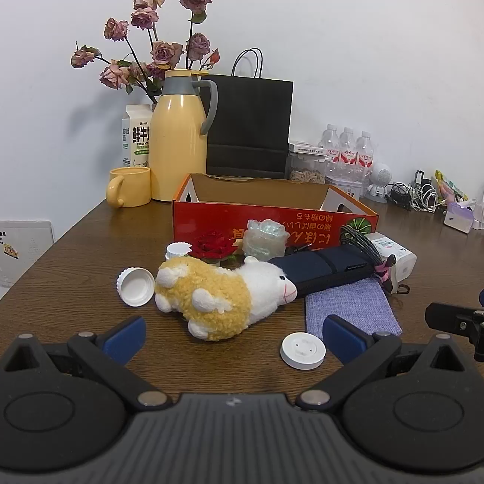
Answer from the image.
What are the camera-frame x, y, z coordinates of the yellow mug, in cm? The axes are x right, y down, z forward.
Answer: (-22.6, -13.2, 55.9)
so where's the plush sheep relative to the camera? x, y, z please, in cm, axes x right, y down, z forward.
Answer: (-1.1, 4.2, 21.7)
